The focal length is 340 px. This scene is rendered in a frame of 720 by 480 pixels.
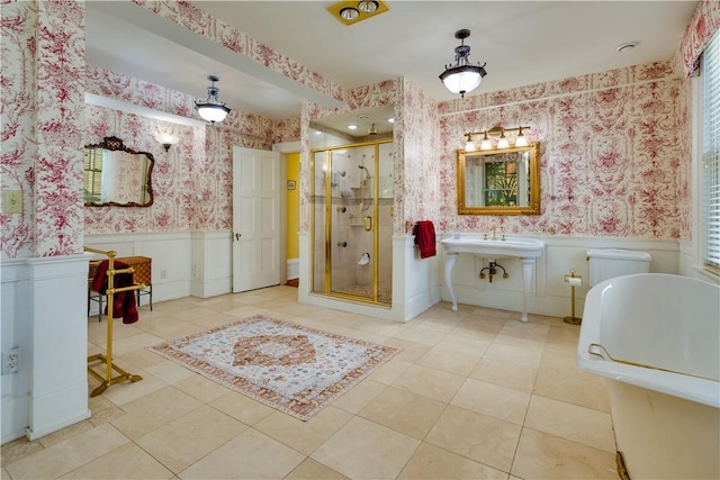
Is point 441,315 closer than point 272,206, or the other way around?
point 441,315

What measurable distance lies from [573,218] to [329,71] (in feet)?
10.0

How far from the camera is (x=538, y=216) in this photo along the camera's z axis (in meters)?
3.94

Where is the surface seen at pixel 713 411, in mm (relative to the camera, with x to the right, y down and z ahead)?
(1049, 510, 1016)

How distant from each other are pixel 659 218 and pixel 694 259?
2.58ft

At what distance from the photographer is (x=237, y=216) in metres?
5.01

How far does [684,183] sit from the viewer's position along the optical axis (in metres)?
3.06

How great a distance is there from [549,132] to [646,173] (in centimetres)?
101

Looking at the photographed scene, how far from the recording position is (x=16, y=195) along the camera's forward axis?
67.9 inches

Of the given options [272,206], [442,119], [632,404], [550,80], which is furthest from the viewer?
[272,206]

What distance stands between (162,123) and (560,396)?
205 inches

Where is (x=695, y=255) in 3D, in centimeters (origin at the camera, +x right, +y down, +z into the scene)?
(266, 12, 271)

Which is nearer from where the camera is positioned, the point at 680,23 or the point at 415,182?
the point at 680,23

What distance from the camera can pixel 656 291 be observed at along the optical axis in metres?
2.14

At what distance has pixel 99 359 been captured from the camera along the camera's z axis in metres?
2.58

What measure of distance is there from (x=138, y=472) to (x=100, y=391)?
0.95 metres

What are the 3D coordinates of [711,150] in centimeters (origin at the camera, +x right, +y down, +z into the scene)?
(253, -65, 246)

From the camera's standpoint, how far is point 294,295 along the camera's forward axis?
4969 millimetres

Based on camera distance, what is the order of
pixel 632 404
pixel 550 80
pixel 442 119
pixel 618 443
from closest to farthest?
pixel 632 404 → pixel 618 443 → pixel 550 80 → pixel 442 119

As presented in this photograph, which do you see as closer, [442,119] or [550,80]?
[550,80]

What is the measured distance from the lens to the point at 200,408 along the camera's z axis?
204 centimetres

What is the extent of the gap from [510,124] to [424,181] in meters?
1.21

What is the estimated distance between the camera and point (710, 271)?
2.40 metres
